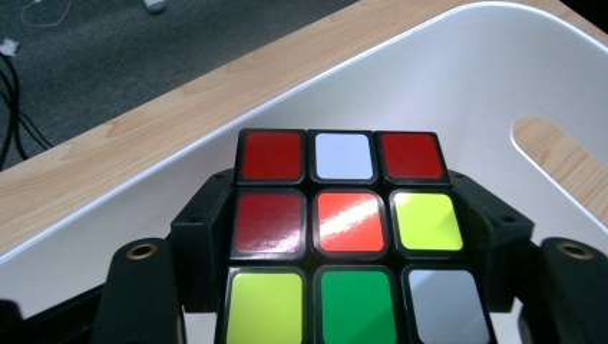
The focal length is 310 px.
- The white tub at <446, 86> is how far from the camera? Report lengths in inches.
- 6.5 inches
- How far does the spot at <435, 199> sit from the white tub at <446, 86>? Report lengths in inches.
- 4.1 inches
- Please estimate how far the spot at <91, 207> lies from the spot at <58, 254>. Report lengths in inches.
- 0.8 inches
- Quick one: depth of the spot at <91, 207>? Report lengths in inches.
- 3.6 inches
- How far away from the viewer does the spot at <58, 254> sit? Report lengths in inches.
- 3.8 inches
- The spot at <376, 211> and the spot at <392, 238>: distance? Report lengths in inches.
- 0.3 inches
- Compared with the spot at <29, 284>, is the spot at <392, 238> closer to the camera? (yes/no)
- yes
